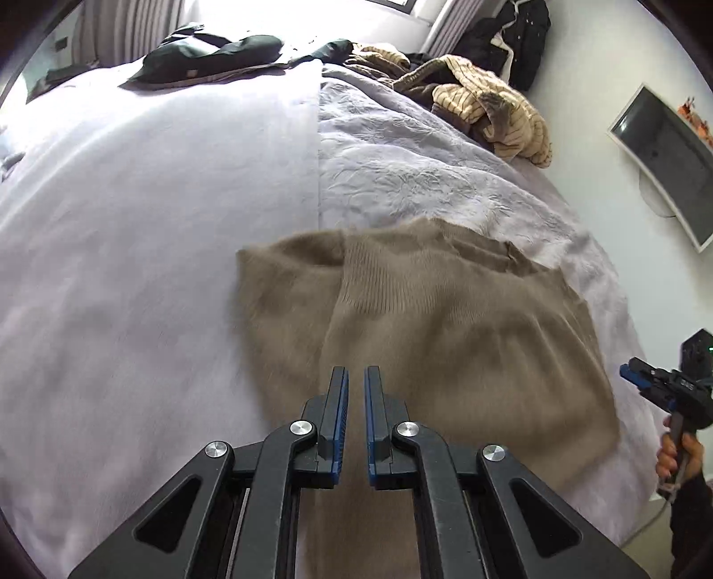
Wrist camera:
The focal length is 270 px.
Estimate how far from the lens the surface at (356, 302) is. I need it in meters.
about 0.186 metres

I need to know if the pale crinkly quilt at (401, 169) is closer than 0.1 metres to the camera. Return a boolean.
false

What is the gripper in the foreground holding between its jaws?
Nothing

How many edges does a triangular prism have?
A triangular prism has nine edges.

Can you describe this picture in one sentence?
A brown knitted garment lies on a bed with a pale cover, with a dark two-jawed gripper in front, more clothes piled at the far side, and a hand holding another device at the right.

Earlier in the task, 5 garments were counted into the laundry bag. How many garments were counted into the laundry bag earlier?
5 garments were counted into the laundry bag.

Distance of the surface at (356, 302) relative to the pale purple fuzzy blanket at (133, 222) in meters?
about 0.202 metres

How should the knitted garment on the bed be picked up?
Pinch a fold of the fabric gently and lift slowly so the knit doesn't snag or stretch.

